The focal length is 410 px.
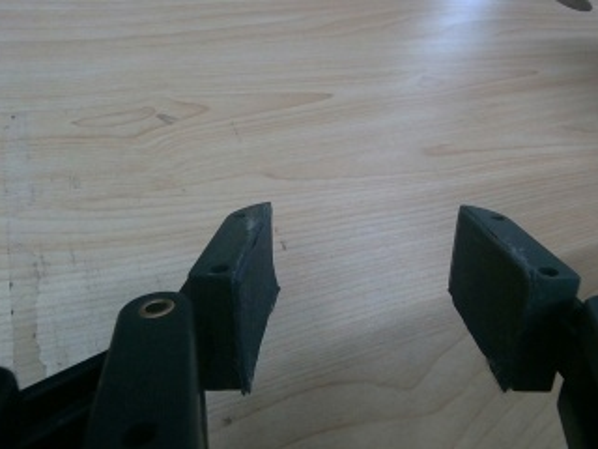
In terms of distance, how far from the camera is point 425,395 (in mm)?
146

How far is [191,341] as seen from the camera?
0.209 feet

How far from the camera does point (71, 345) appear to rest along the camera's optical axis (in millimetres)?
139

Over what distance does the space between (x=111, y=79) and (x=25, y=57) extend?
0.043 m

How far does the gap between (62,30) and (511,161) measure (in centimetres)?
26.2

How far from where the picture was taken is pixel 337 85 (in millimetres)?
241

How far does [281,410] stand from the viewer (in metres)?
0.136

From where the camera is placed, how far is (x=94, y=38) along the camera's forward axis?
22.9 centimetres

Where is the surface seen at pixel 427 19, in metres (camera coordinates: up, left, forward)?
(0.159, -0.099, 0.306)

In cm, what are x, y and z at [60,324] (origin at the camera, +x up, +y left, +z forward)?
(-3.4, 8.1, 14.2)

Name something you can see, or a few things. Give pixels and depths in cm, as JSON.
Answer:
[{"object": "tabletop", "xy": [305, 113], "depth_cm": 22.2}]

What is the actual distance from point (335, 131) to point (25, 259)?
0.150 metres

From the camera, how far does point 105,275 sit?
0.154m

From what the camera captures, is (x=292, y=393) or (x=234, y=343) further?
(x=292, y=393)

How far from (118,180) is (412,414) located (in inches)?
5.93

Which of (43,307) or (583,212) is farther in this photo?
(583,212)

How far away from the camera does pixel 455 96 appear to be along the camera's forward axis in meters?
0.255

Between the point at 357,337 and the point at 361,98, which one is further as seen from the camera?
the point at 361,98
